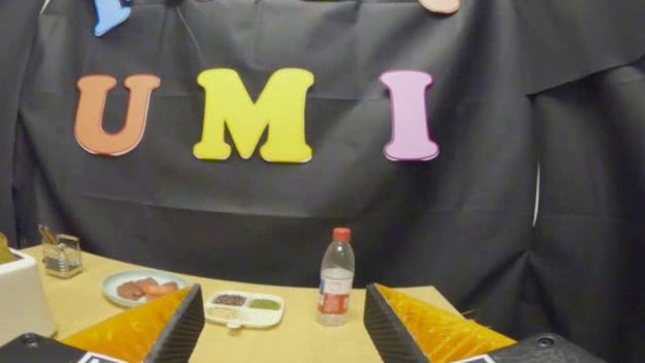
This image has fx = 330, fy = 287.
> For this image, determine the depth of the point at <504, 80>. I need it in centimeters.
89.9 cm
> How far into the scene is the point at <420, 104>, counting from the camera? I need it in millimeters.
928 mm
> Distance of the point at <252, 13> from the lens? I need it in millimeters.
914 mm
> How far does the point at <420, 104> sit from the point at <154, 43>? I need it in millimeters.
883 mm
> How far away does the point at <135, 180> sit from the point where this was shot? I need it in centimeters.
90.7 cm
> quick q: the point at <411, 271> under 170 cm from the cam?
Yes
